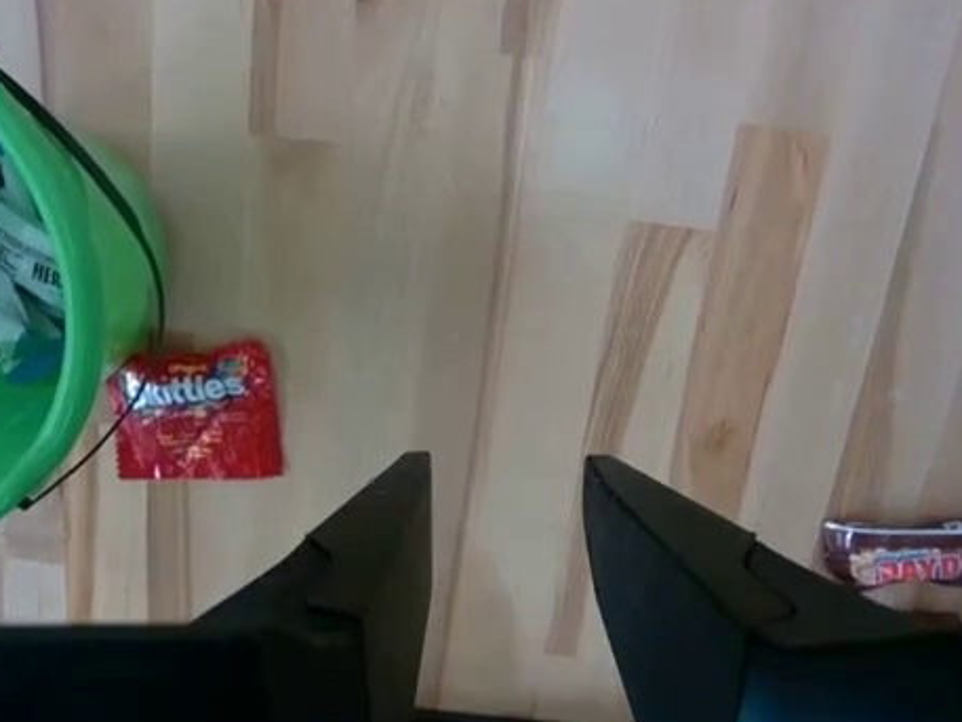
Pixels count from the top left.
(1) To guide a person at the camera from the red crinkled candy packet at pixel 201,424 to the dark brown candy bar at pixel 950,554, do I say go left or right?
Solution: Right
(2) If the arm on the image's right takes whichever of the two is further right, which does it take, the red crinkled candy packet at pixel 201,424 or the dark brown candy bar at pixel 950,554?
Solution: The dark brown candy bar
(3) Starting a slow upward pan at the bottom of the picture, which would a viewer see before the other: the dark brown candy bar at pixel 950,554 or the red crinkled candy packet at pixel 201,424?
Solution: The dark brown candy bar
